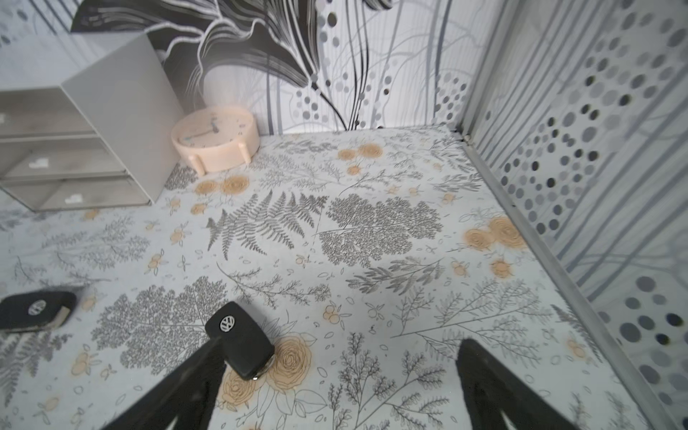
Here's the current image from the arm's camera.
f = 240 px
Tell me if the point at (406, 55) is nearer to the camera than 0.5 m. Yes.
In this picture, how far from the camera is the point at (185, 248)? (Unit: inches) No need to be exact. ~11 in.
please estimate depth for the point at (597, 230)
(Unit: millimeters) ~279 mm.
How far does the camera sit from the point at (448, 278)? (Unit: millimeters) ~258 mm.
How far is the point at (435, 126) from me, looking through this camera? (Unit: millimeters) ~450 mm.
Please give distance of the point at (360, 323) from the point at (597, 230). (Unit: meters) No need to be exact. ~0.29 m.
